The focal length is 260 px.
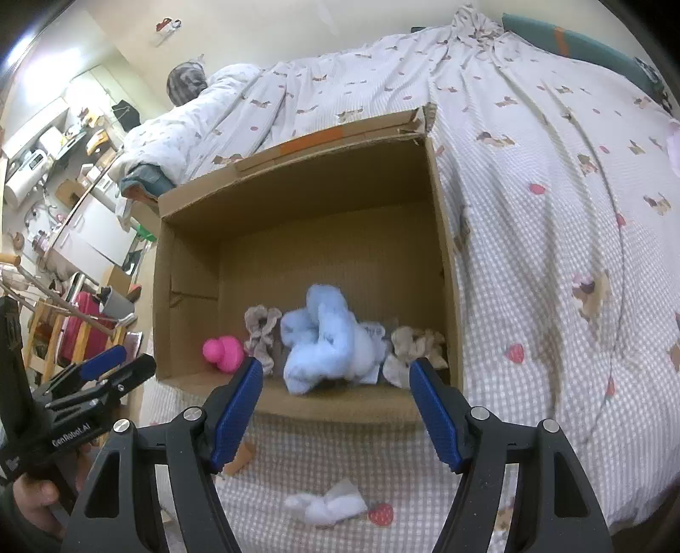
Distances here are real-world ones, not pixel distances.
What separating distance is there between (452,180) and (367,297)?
194 millimetres

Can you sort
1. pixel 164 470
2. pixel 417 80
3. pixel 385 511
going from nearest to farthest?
1. pixel 385 511
2. pixel 164 470
3. pixel 417 80

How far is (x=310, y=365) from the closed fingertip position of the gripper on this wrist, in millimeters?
63

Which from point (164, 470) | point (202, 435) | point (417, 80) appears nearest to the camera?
point (202, 435)

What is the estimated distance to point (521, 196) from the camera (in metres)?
0.235

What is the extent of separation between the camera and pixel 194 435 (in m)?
0.064

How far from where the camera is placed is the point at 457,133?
0.331 m

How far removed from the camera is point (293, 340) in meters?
0.235

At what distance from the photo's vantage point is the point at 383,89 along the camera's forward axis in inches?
20.82

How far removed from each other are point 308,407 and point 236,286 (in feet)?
0.649

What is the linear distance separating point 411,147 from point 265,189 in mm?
128

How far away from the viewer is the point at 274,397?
197 mm

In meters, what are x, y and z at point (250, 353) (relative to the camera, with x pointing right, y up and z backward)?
(-0.099, -0.067, -0.283)

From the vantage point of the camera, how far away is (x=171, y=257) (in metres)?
0.251

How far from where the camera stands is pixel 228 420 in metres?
0.074

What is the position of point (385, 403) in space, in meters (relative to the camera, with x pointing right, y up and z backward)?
(0.033, -0.075, -0.169)

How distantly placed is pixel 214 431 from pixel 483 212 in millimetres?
310

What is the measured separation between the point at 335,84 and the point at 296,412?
2.964ft

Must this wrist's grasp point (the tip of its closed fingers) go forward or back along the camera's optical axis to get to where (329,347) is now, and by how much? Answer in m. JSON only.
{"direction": "forward", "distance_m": 0.060}

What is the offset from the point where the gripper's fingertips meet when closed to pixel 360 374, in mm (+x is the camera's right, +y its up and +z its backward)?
(18, -31, -83)

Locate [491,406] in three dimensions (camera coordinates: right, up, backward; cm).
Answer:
(11.9, -8.6, -16.5)

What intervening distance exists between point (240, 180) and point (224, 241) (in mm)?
154

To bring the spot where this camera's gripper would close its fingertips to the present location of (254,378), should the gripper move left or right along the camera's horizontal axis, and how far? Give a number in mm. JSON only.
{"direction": "left", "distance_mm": 36}

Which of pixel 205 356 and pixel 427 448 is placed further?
pixel 205 356

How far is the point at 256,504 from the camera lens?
194 mm

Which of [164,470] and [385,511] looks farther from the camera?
[164,470]

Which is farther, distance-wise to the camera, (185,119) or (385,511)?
(185,119)
